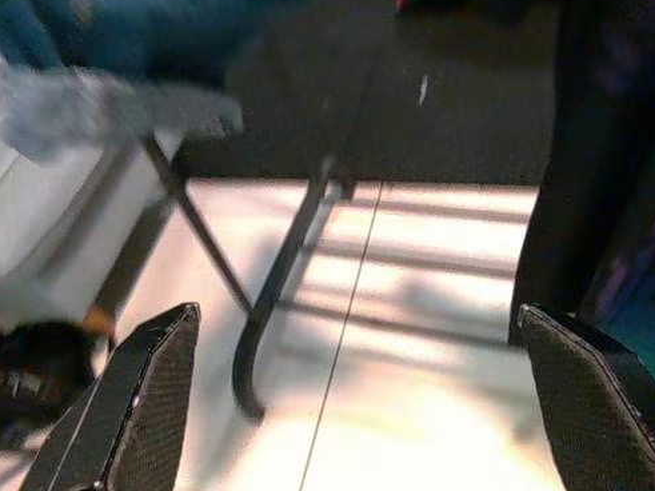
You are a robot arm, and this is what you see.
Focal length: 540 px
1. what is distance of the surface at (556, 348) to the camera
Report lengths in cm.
About 10.0 cm
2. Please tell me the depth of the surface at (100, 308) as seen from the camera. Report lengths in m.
About 1.130 m
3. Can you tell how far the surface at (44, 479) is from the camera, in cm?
About 6.8 cm
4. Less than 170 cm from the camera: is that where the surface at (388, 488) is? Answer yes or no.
Yes
